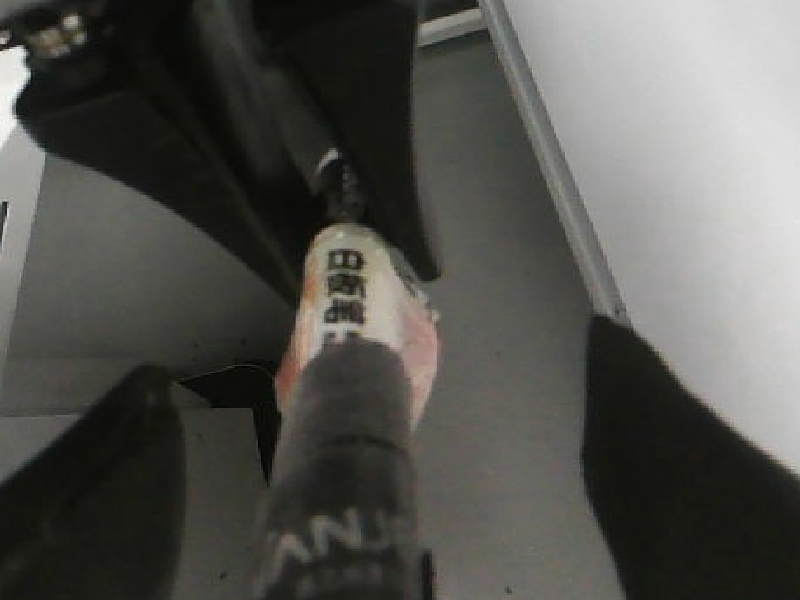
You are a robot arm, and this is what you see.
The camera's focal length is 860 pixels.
(1) Quick one: depth of the cap at (344,489)?
Solution: 0.092 meters
